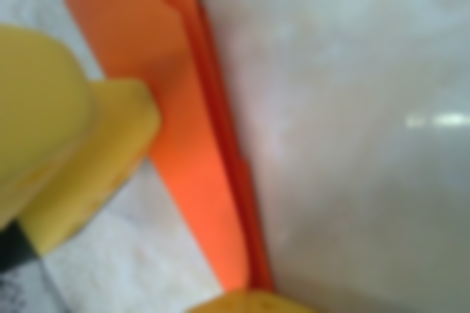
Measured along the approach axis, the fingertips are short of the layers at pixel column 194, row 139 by 0.018 m.
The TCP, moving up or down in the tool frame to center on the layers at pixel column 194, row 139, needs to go 0.047 m up.
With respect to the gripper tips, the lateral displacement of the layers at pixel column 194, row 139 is 0.016 m to the left.
